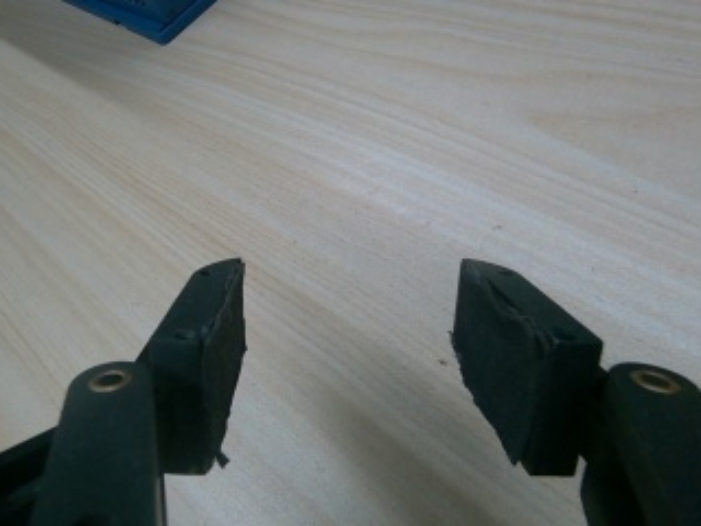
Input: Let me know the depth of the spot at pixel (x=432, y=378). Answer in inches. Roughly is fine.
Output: approximately 5 inches
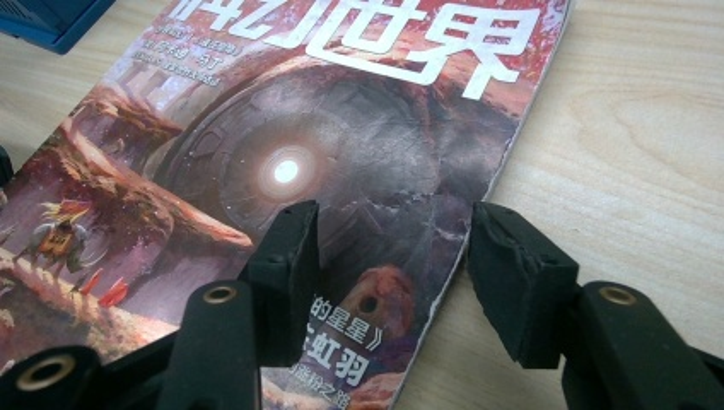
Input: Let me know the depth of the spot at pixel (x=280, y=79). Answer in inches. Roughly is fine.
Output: approximately 6 inches
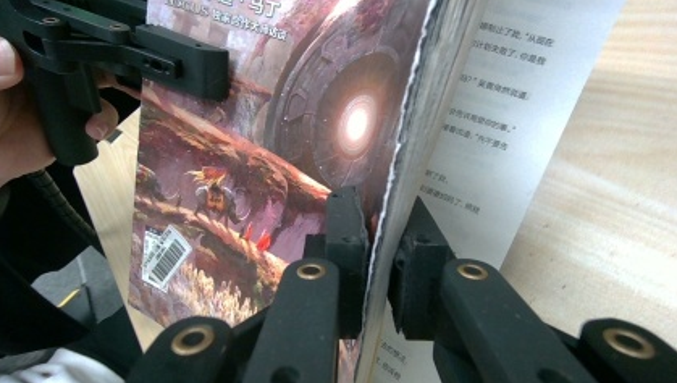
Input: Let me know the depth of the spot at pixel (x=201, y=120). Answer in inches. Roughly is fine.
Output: approximately 6 inches
